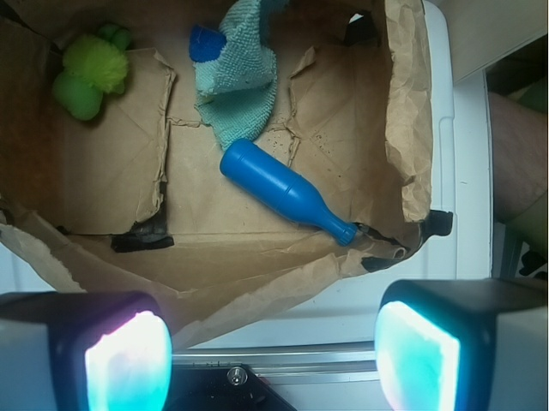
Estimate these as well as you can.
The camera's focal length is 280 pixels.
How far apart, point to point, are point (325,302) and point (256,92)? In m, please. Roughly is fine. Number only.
0.18
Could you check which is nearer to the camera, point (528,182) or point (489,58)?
point (489,58)
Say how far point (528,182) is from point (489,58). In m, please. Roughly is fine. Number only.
0.20
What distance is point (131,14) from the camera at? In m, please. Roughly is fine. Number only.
0.21
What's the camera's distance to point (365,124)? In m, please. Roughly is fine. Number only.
0.22
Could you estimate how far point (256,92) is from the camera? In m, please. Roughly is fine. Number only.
0.21
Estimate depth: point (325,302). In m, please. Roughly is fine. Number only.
0.24
